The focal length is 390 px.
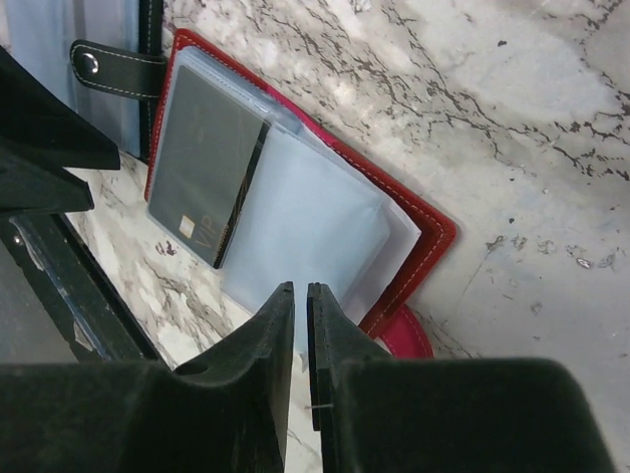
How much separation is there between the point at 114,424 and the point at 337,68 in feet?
0.478

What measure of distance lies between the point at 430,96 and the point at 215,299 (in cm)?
17.0

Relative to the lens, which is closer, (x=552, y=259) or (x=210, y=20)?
(x=552, y=259)

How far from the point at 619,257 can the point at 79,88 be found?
0.946ft

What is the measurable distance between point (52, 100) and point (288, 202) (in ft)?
0.484

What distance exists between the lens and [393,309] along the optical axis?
6.40 inches

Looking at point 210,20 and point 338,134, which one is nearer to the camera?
point 338,134

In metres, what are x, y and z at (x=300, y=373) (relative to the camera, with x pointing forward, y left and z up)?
(0.213, 0.008, -0.074)

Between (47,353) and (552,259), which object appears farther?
(47,353)

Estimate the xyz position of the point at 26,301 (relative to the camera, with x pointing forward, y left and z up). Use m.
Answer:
(0.457, 0.337, -0.076)

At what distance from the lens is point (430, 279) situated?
15.3 centimetres

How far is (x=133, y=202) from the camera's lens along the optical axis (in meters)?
0.263

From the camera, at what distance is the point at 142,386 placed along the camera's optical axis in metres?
0.036

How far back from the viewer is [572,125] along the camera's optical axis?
0.371ft

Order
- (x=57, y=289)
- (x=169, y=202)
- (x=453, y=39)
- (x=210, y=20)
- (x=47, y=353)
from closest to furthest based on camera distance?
(x=453, y=39)
(x=210, y=20)
(x=169, y=202)
(x=57, y=289)
(x=47, y=353)

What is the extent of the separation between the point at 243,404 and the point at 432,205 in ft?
0.347

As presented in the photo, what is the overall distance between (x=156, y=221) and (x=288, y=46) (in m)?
0.117

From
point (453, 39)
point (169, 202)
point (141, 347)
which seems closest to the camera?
point (453, 39)

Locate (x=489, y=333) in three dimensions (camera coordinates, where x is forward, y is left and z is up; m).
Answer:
(0.145, -0.065, -0.036)

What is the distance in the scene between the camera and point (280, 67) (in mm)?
166

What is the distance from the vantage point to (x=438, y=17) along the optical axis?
0.412 feet

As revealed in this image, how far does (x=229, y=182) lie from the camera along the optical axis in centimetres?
18.1

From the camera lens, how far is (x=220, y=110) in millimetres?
170
